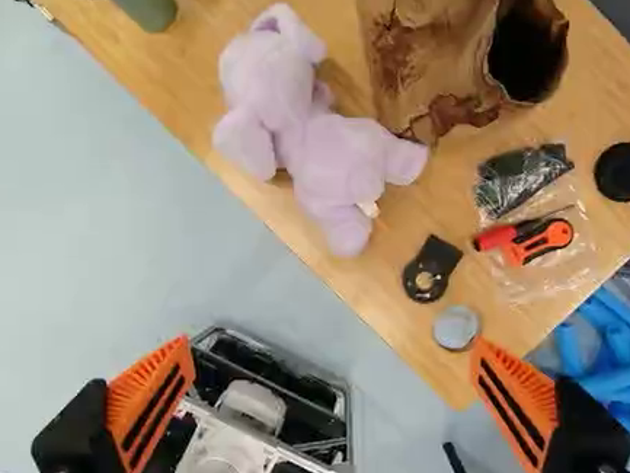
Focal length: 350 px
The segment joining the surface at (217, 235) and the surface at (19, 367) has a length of 97 centimeters.
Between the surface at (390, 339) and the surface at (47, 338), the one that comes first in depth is the surface at (390, 339).
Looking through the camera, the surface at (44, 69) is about 139 centimeters away.
